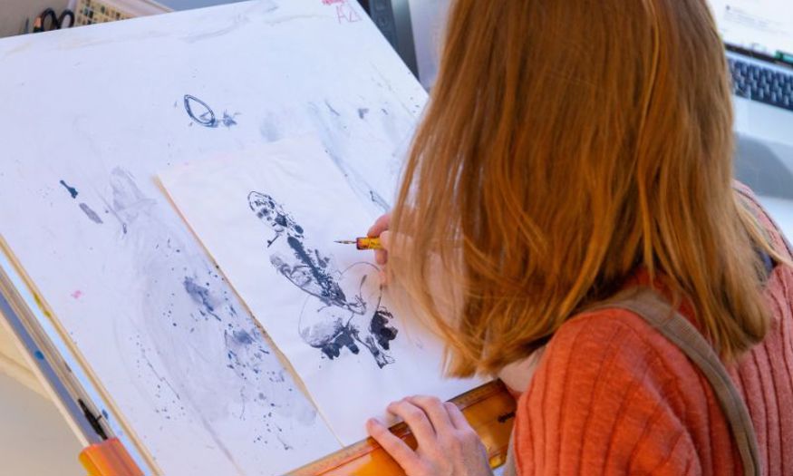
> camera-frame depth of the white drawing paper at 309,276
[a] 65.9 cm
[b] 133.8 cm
[b]
